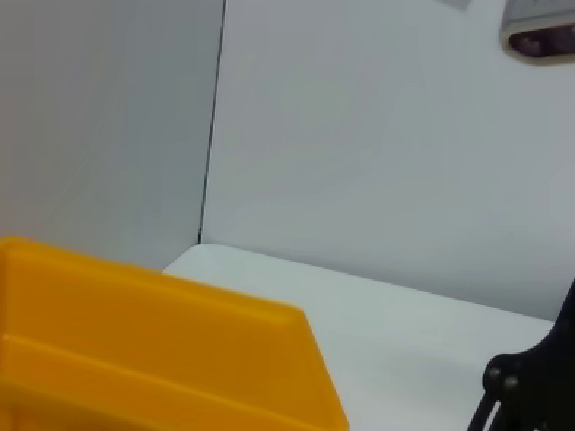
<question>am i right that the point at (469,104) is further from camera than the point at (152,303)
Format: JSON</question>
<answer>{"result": true}</answer>
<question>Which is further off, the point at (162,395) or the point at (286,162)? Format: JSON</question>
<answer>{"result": "point at (286,162)"}</answer>
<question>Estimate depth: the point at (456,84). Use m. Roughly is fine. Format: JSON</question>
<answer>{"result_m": 0.78}</answer>
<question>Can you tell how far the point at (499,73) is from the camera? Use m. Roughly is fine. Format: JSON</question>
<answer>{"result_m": 0.77}</answer>
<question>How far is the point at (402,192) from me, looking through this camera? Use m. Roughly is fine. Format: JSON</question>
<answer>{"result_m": 0.82}</answer>
